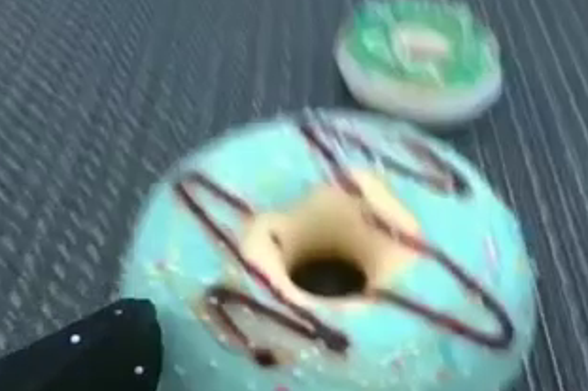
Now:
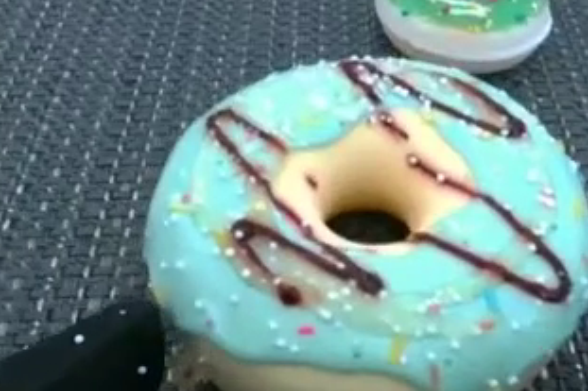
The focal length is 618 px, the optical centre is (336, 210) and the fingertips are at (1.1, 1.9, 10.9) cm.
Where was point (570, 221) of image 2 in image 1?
[511, 275]
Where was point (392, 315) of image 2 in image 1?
[359, 371]
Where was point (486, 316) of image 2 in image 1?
[442, 366]
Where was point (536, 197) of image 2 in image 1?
[481, 252]
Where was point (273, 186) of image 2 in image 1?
[241, 249]
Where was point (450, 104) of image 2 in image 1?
[402, 164]
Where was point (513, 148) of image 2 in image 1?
[460, 205]
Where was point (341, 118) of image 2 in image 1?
[302, 178]
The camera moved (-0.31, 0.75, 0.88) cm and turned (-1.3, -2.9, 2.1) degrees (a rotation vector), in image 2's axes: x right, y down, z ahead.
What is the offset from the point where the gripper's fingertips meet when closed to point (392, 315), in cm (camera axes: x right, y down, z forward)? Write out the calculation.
Match in image 1: (359, 371)
Lens distortion: small
With the camera's turn undone = (359, 371) rotated by (1.3, 2.9, -2.1) degrees = (396, 355)
Disparity in y = 355 − 315 = 40 px
Pixels from centre = 355 − 210 = 145 px
Depth = (focal length × move down − pixels from centre × move ahead) ÷ disparity = (618 × 0.75 − 145 × 0.88) ÷ 40 = (463.5 − 127.6) ÷ 40 = 335.9 ÷ 40 = 8.4 cm
Right of the camera = (x − centre x) × depth ÷ focal length = (392 − 336) × 8.4 ÷ 618 = 0.8 cm
Down from the camera = (y − centre y) × depth ÷ focal length = (315 − 210) × 8.4 ÷ 618 = 1.4 cm
From the fingertips = (right, down, depth) − fingertips = (0.8, 1.4, 8.4) − (1.1, 1.9, 10.9) = (-0.3, -0.5, -2.5) cm
Between the fingers? maybe
